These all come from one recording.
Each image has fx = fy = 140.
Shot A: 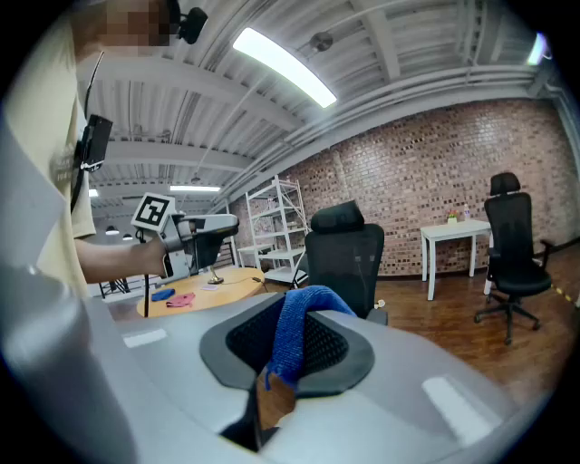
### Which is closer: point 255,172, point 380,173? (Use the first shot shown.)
point 380,173

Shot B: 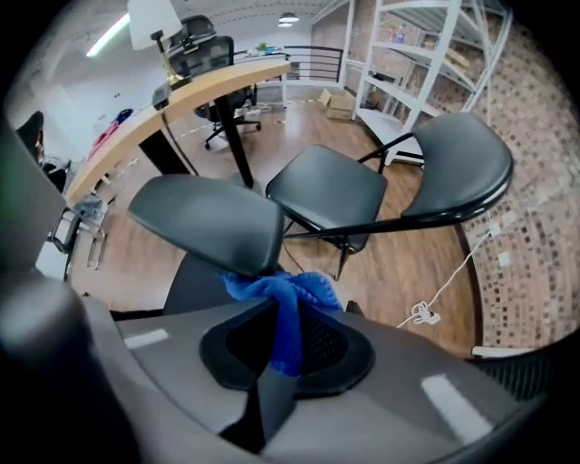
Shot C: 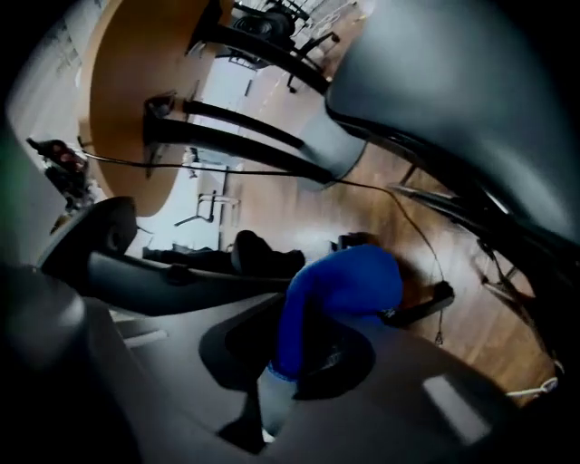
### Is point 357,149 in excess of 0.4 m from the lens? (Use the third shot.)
yes

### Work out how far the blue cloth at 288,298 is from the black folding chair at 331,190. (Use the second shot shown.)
0.43 m

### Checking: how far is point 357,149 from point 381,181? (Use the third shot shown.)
0.19 m

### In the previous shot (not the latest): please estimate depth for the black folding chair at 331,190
0.45 m

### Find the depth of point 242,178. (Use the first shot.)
3.30 m

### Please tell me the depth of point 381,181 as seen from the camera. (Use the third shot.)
0.44 m

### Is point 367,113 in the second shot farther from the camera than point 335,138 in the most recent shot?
yes

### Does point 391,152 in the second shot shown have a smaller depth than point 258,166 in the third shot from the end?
yes

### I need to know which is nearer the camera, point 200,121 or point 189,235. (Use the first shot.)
point 189,235

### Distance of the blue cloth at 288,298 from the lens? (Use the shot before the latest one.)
0.09 m

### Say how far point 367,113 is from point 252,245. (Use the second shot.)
2.00 m

